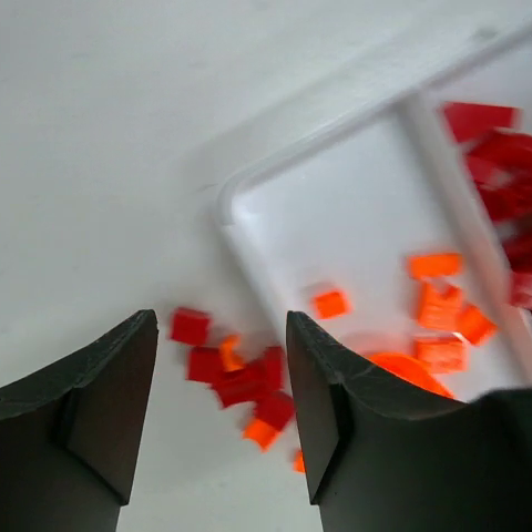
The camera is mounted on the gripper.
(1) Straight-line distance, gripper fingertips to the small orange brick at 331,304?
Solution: About 9 cm straight-line.
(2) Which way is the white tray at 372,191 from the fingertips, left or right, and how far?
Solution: Best guess: 8 cm right.
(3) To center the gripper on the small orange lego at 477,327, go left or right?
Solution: I'd say right.
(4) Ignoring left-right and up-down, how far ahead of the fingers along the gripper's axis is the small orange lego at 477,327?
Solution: Around 4 cm forward.
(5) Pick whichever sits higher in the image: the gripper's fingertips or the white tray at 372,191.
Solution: The white tray at 372,191 is higher in the image.
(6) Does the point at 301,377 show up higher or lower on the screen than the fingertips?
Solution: In the image, the point at 301,377 appears lower than the fingertips.
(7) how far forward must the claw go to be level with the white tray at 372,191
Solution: About 9 cm along the axis.
